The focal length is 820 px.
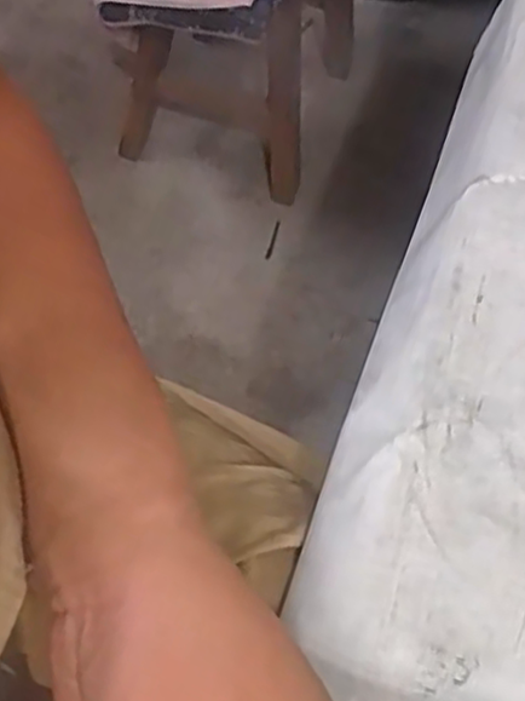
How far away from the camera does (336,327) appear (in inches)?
41.39

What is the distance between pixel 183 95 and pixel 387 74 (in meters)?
0.320

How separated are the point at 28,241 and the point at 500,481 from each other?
0.834ft

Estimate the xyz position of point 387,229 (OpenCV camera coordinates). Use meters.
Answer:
(0.167, -0.166, 1.142)

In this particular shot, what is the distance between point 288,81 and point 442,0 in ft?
1.380

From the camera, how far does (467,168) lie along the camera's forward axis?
50.3 cm

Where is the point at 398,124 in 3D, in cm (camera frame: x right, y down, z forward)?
(19.4, -33.1, 121.7)

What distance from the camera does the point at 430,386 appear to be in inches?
16.85

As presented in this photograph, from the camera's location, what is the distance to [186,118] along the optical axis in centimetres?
117.4

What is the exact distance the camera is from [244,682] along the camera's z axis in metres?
0.218

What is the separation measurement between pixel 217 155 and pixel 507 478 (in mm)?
849

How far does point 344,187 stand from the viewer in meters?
1.171

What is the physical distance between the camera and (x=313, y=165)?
1.183 meters

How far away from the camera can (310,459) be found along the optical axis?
49.8 cm

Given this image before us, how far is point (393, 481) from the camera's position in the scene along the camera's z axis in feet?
1.315

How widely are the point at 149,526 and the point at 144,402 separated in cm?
4.8

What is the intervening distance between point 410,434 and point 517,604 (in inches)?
3.51

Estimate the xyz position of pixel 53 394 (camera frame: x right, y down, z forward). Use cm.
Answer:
(-6.8, 1.4, 26.0)
